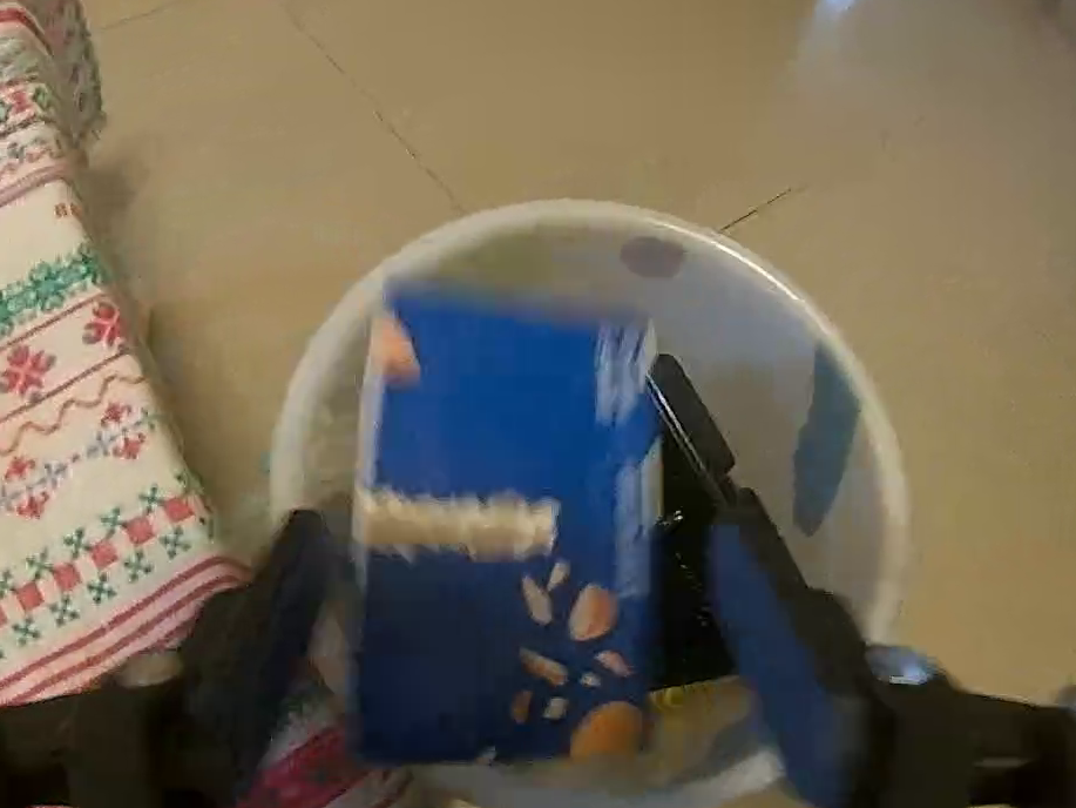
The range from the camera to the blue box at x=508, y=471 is 11.8 centimetres.
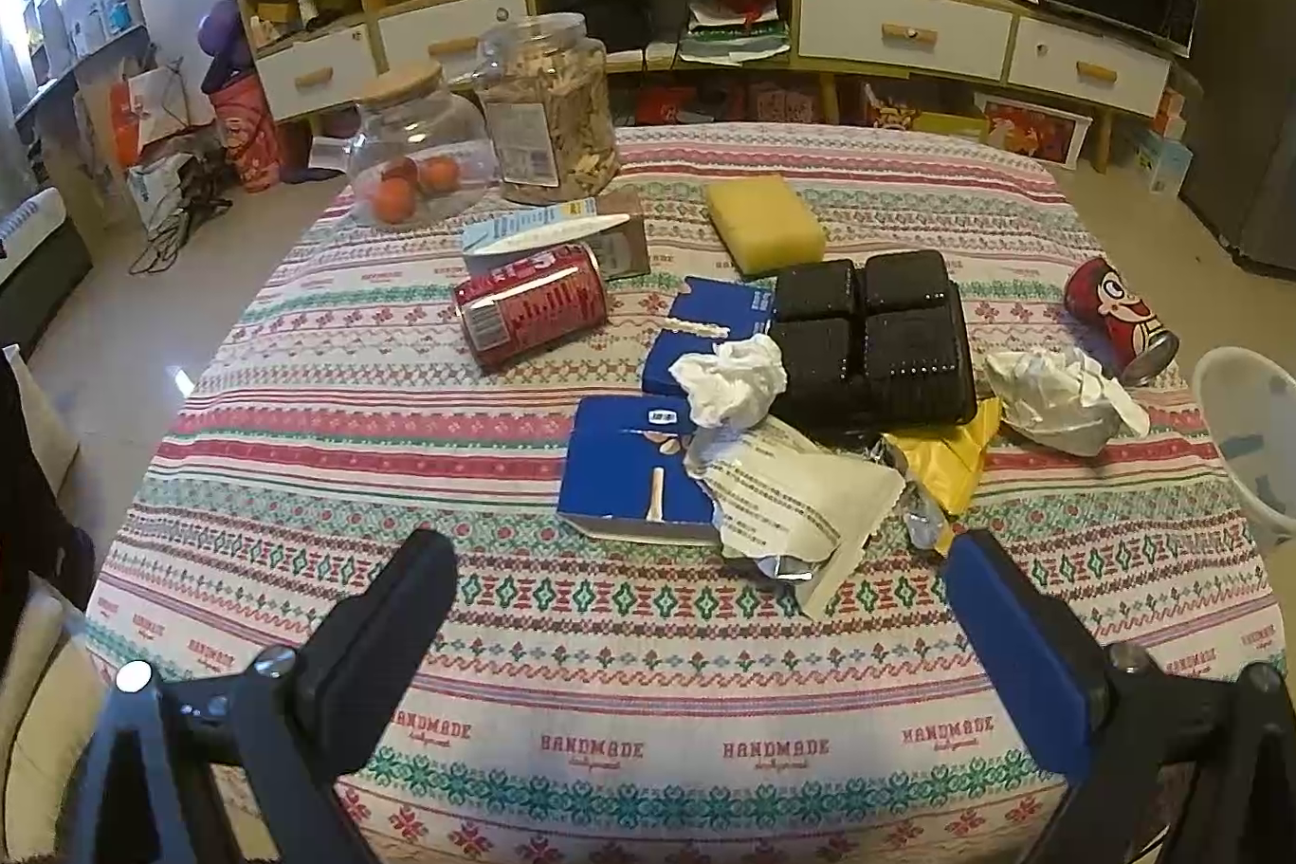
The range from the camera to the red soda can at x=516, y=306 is 30.8 centimetres.
